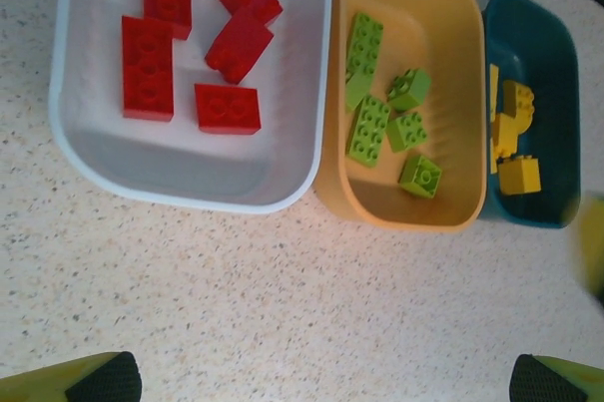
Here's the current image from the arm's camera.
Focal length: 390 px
Along the tool's pointing axis, how far past the tip is the white tray located at 190,197 (cm)? Round it. Answer: about 15 cm
to reach the white tray located at 190,197 do the jaws go right? Reply YES or NO. Answer: NO
